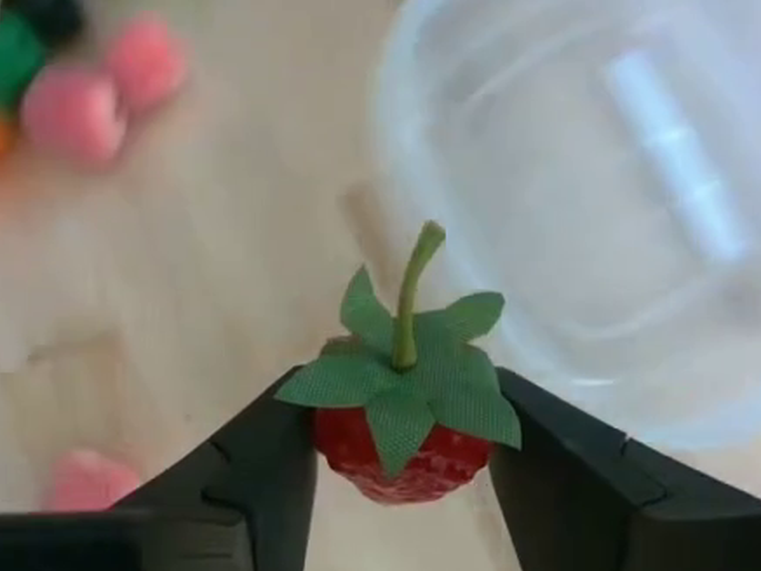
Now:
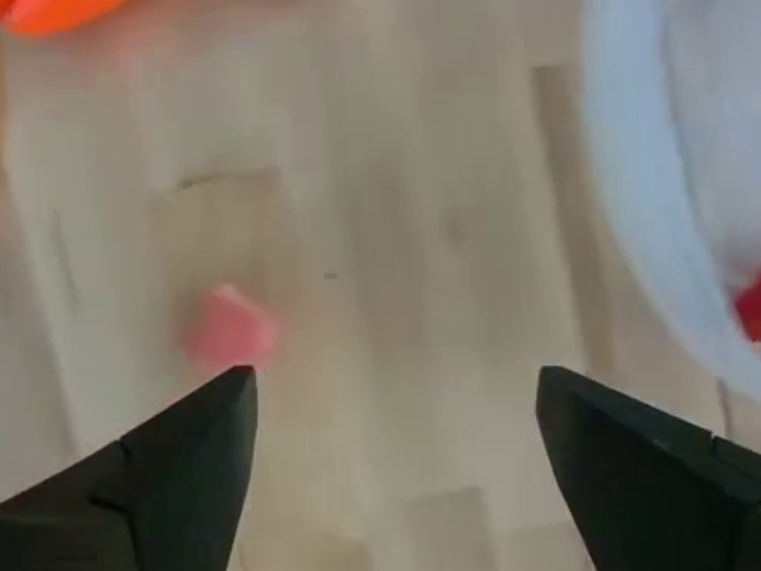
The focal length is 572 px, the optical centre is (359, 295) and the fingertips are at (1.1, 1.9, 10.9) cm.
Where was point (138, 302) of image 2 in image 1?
out of view
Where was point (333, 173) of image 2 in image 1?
[173, 324]
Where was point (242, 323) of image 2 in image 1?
[102, 481]
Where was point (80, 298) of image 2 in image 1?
out of view
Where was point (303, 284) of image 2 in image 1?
[159, 432]
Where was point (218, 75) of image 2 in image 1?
[53, 251]
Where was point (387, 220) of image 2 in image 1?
[231, 358]
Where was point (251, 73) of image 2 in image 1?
[83, 246]
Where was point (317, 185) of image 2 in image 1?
[160, 338]
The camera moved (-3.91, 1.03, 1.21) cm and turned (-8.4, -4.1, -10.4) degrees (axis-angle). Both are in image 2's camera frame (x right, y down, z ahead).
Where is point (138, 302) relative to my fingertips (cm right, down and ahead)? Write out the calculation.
Same point in image 1: out of view, so can't triangulate
Depth ≈ 18.7 cm
Right of the camera = (x − centre x) × depth ÷ focal length = (138 − 359) × 18.7 ÷ 572 = -7.2 cm
Down from the camera = (y − centre y) × depth ÷ focal length = (302 − 295) × 18.7 ÷ 572 = 0.2 cm
From the fingertips = (right, down, depth) − fingertips = (-7.2, 0.2, 18.7) − (1.1, 1.9, 10.9) = (-8.3, -1.7, 7.8) cm
Between the fingers? no
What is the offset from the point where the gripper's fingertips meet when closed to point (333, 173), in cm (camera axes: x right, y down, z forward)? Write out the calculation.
Same point in image 1: (173, 324)
Lens distortion: small
Without the rotation = (173, 324) rotated by (8.4, 4.1, 10.4) degrees = (221, 211)
Shift in x = 221 − 333 = -112 px
Pixels from centre = 221 − 359 = -138 px
Depth = (focal length × move right − pixels from centre × move ahead) ÷ shift = (572 × (-3.91) − (-138) × 1.21) ÷ (-112) = (-2236.52 − (-166.98)) ÷ (-112) = -2069.54 ÷ (-112) = 18.5 cm
Right of the camera = (x − centre x) × depth ÷ focal length = (333 − 359) × 18.5 ÷ 572 = -0.8 cm
Down from the camera = (y − centre y) × depth ÷ focal length = (173 − 295) × 18.5 ÷ 572 = -3.9 cm
From the fingertips = (right, down, depth) − fingertips = (-0.8, -3.9, 18.5) − (1.1, 1.9, 10.9) = (-1.9, -5.8, 7.6) cm
Between the fingers? no
